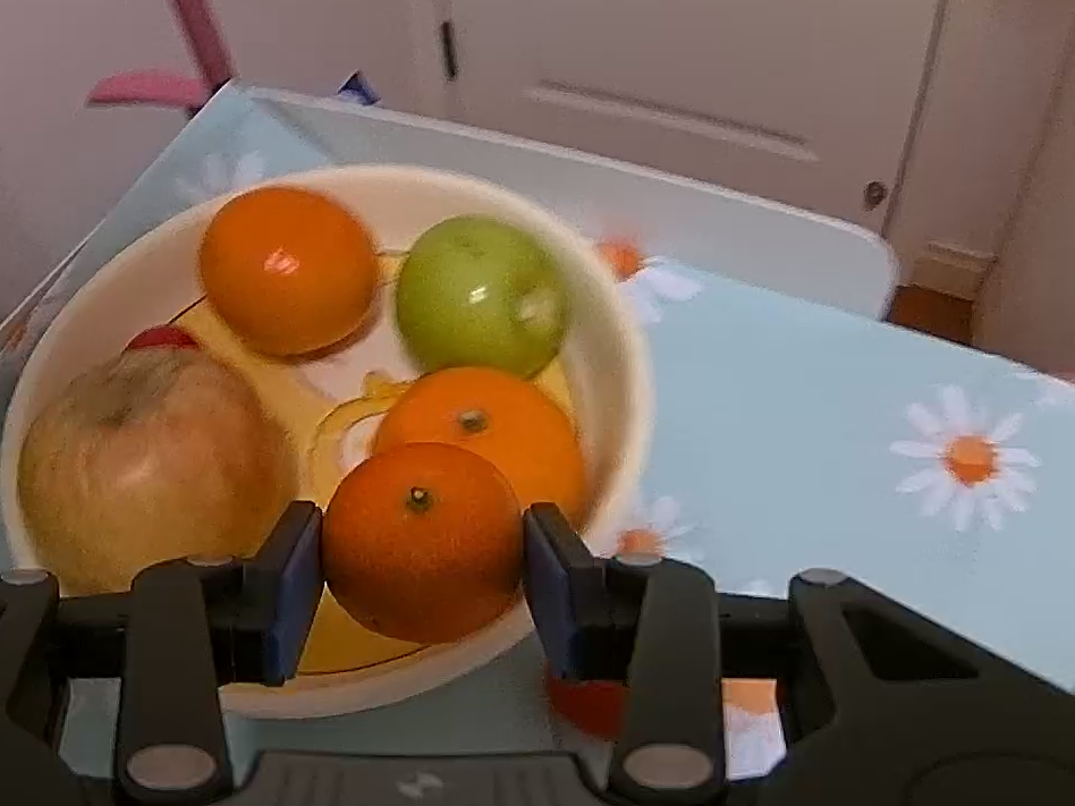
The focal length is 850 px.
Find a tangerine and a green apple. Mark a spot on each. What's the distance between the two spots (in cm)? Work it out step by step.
Tangerine: at (420, 527), depth ~ 12.9 cm
Green apple: at (476, 297), depth ~ 24.1 cm
Offset in the image plane ~ 4.3 cm
Depth offset = 24.1 - 12.9 = 11.2 cm
Total distance = sqrt(offset in the image plane**2 + depth offset**2) = sqrt(4.3**2 + 11.2**2) = 12.0 cm
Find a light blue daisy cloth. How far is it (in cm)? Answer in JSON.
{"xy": [1031, 512], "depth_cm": 21.3}
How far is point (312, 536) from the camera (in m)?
0.13
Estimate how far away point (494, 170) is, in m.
0.31
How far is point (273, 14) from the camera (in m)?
1.07
